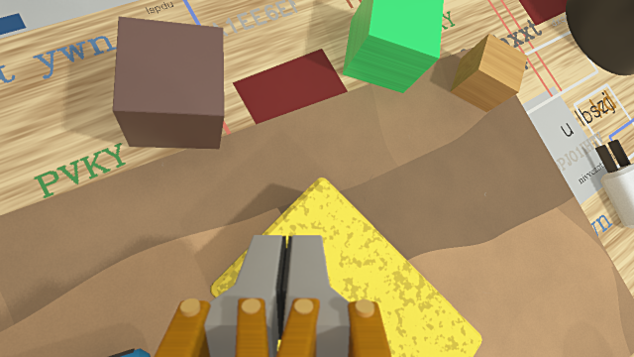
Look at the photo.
Between the charger at (618, 180) and the sponge at (371, 276), what's the distance? Roughly is fine.
Around 19cm.
Between the block at (169, 83) and the surface at (529, 116), what's the distance? Roughly is fine.
Around 22cm.
Between the surface at (435, 185) and the surface at (613, 99), what's the distance? Roughly is fine.
Around 17cm.
